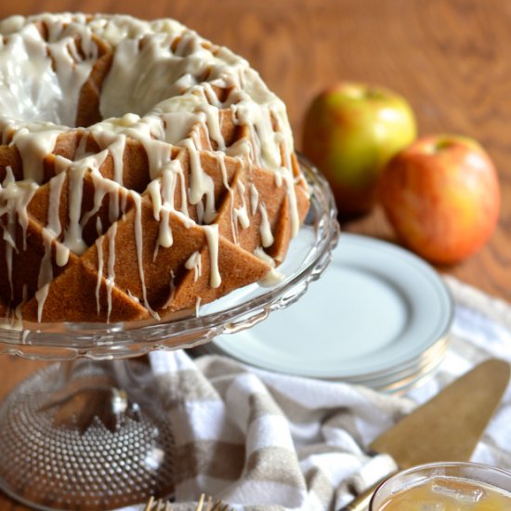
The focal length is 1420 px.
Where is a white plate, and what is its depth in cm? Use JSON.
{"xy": [353, 318], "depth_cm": 82.7}
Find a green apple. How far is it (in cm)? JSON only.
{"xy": [356, 139], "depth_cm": 94.1}
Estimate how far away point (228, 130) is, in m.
0.67
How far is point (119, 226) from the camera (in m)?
0.63
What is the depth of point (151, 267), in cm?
64.2
